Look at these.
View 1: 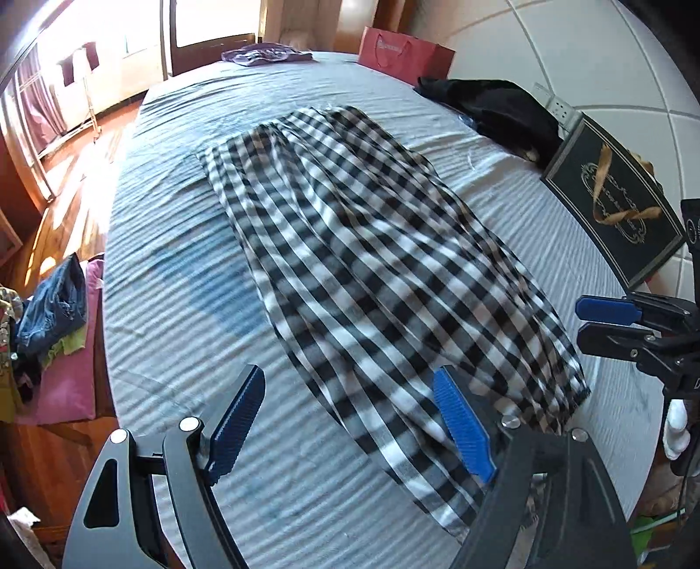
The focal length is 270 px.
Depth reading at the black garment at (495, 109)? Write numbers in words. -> four hundred nineteen millimetres
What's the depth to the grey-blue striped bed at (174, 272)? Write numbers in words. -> one hundred ninety-four millimetres
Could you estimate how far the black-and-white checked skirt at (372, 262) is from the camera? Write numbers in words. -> one hundred seventy-seven millimetres
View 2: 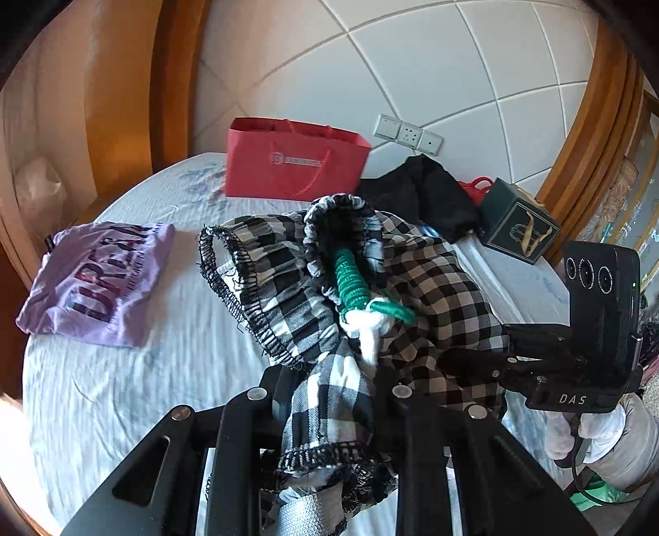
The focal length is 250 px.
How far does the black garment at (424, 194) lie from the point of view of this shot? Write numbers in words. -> five hundred forty-eight millimetres
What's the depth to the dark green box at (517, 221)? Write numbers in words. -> five hundred thirty millimetres
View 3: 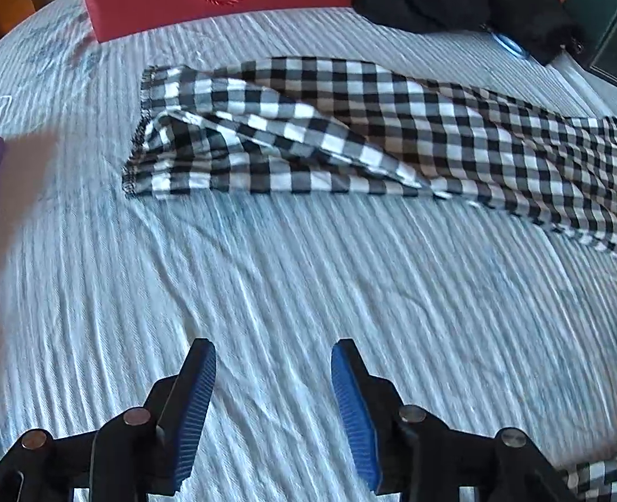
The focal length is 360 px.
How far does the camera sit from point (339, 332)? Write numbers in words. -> one hundred fifty-nine millimetres
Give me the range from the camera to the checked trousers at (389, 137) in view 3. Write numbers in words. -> one hundred ninety-eight millimetres
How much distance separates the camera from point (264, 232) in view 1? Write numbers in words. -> one hundred ninety-nine millimetres
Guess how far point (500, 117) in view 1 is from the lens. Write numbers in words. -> four hundred millimetres
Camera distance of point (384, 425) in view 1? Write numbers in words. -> one hundred forty millimetres
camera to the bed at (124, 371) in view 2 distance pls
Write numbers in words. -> two hundred eight millimetres
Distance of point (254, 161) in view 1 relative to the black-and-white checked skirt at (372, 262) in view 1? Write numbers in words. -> one hundred seventy-three millimetres
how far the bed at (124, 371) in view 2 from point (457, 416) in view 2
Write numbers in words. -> three hundred twelve millimetres
